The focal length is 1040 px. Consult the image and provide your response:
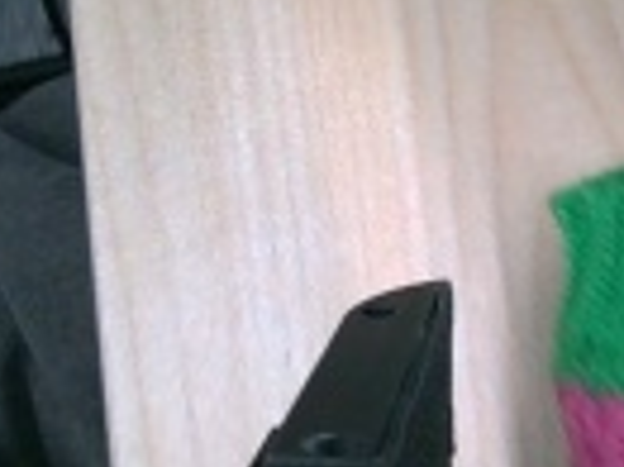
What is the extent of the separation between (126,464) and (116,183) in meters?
0.044

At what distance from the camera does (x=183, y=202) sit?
167mm

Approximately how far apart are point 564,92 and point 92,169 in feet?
0.243

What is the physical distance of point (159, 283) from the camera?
163 mm

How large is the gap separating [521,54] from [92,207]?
70 mm

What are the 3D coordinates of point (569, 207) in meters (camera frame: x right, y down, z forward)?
(0.037, -0.004, 0.146)

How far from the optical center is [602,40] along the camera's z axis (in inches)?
6.19

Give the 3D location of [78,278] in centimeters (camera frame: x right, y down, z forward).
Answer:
(-5.5, 1.1, 27.3)

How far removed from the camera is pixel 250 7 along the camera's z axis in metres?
0.177

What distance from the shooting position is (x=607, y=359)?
126mm

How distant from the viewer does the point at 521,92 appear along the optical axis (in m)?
0.158

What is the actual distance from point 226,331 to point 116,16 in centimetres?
5.9

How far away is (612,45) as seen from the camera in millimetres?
156

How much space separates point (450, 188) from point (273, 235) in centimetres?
2.7

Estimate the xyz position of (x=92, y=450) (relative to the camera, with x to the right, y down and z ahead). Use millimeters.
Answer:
(-49, 50, 255)

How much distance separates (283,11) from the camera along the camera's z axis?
0.175m

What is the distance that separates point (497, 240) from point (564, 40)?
0.114 ft

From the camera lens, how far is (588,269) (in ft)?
0.455
